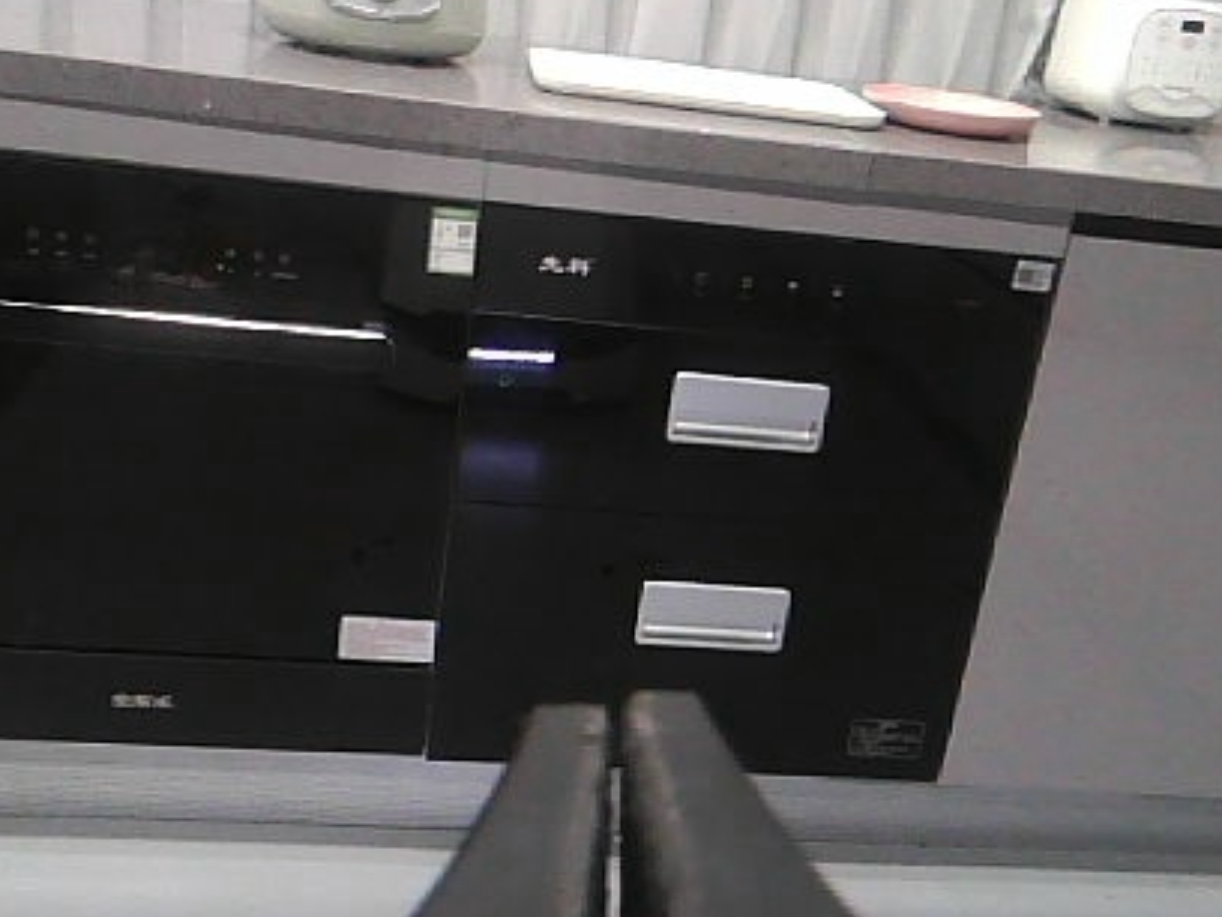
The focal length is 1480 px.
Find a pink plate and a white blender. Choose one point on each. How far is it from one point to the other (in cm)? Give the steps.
Pink plate: pixel (947, 112), depth: about 156.0 cm
White blender: pixel (1148, 31), depth: about 182.8 cm
Difference across the image: about 34.3 cm
Depth difference = 182.8 - 156.0 = 26.8 cm
Total distance = sqrt(difference across the image^2 + depth difference^2) = sqrt(34.3^2 + 26.8^2) = 43.5 cm
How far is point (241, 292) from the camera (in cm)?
140.1
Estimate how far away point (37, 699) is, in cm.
152.9
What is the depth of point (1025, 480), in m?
1.571
